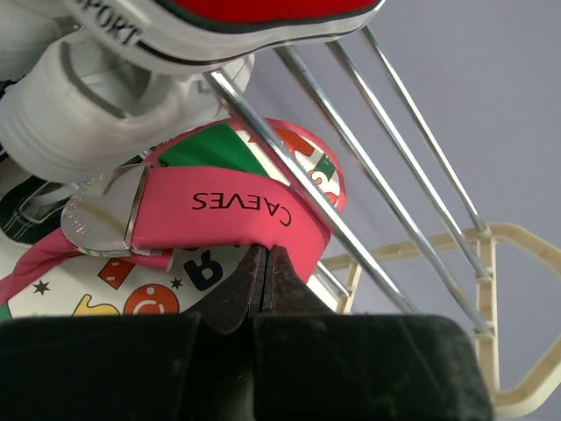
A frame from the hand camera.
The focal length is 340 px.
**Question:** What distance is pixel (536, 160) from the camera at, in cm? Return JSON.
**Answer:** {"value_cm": 39}

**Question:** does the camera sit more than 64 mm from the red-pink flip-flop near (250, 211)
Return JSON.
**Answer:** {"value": true}

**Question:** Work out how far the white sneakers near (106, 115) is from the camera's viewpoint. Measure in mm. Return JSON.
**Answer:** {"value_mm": 195}

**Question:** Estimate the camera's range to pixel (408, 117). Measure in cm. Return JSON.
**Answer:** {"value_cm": 42}

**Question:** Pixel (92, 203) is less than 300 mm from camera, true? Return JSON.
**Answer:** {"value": true}

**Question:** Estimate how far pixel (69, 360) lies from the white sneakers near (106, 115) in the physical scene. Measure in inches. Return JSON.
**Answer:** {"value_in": 8}

